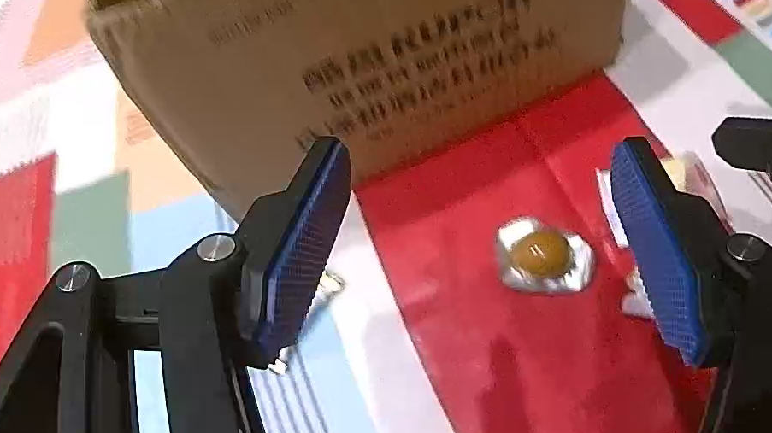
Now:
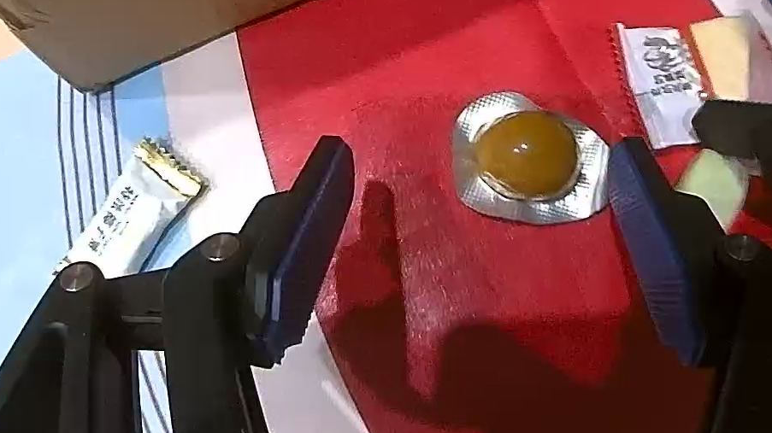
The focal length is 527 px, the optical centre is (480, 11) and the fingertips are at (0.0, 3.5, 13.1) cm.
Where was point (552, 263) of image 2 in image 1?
[560, 320]
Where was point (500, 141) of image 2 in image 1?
[524, 245]
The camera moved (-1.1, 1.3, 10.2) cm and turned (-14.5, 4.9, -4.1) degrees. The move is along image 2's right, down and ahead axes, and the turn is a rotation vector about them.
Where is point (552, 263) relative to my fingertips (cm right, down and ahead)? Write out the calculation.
Same point in image 1: (560, 320)
Lens distortion: too large to triangulate
Depth by eye ≈ 12.7 cm
Right of the camera ≈ 1.9 cm
Down from the camera ≈ 6.7 cm
Offset = (right, down, depth) - fingertips = (1.9, 6.7, 12.7) - (0.0, 3.5, 13.1) = (1.9, 3.2, -0.4) cm
Would the fingertips close on that exact spot? no
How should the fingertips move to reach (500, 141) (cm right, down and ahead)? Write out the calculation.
Same point in image 1: (524, 245)
Lens distortion: too large to triangulate
Depth by eye ≈ 13.5 cm
Right of the camera = (x - centre x) * depth / focal length = (500 - 480) * 13.5 / 527 = 0.5 cm
Down from the camera = (y - centre y) * depth / focal length = (141 - 11) * 13.5 / 527 = 3.3 cm
Offset = (right, down, depth) - fingertips = (0.5, 3.3, 13.5) - (0.0, 3.5, 13.1) = (0.5, -0.2, 0.4) cm
Would the fingertips close on that exact spot? yes
